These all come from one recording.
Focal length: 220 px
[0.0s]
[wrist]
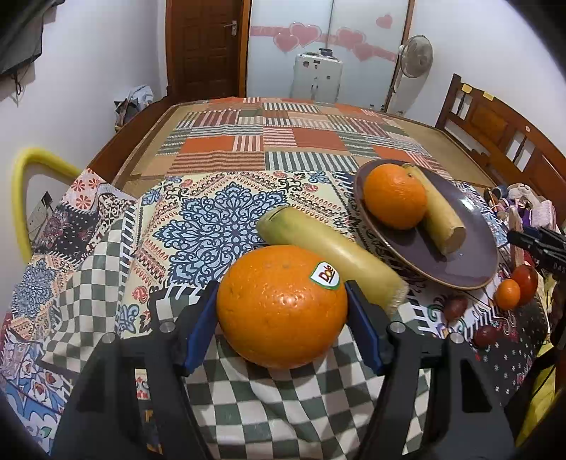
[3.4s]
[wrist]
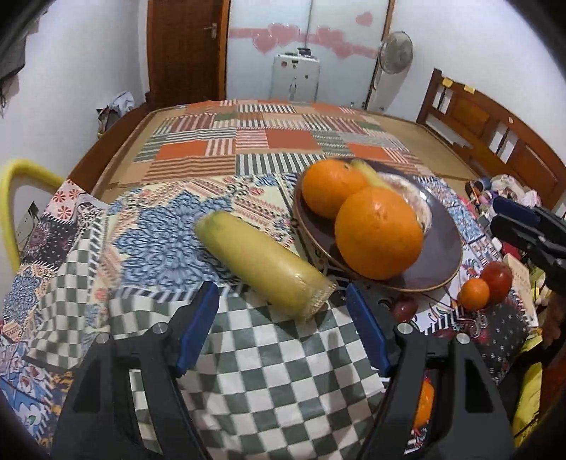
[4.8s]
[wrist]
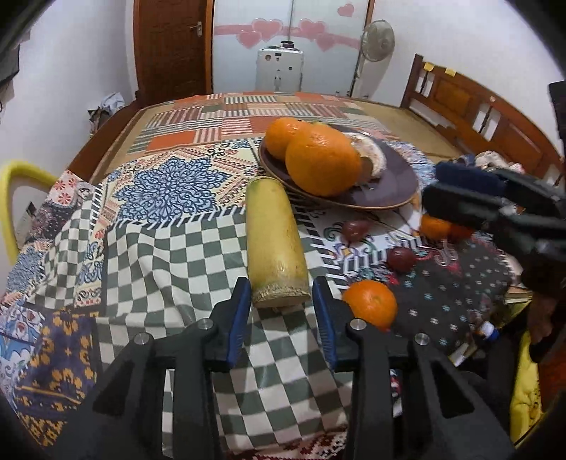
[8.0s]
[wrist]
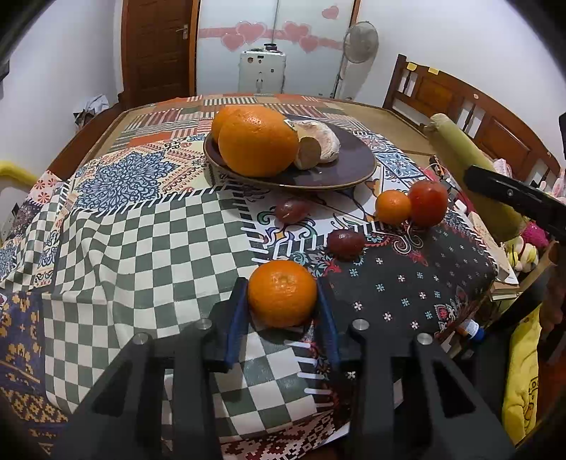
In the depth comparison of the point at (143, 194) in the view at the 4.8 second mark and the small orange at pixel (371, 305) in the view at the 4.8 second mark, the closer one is the small orange at pixel (371, 305) in the view at the 4.8 second mark.
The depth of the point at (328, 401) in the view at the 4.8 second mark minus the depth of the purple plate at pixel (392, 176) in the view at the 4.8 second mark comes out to -14.7 cm.
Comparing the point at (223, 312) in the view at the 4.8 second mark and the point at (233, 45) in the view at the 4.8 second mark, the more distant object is the point at (233, 45) in the view at the 4.8 second mark.
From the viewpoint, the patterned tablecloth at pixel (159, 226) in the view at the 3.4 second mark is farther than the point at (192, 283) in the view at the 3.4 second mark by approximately 3.6 cm.
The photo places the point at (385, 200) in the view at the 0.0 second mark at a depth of 16.7 cm.
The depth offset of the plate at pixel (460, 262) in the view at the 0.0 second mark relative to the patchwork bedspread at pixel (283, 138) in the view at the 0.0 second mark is -55.4 cm.
